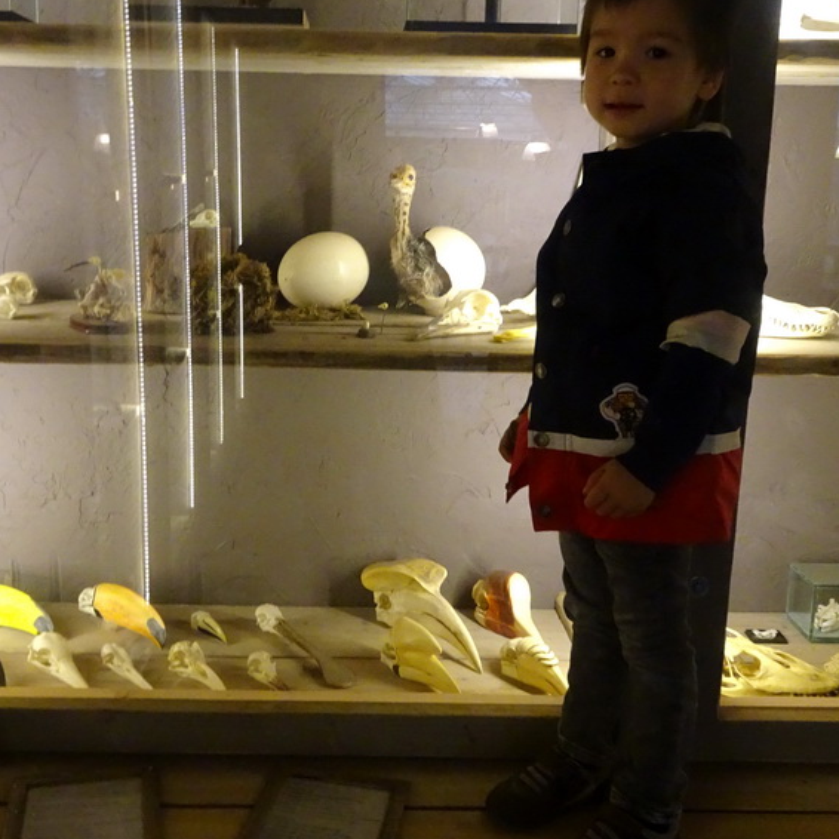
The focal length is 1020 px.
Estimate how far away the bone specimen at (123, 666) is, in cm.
149.1
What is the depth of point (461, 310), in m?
1.41
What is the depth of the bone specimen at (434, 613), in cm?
158.9
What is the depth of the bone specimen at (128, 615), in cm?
154.9
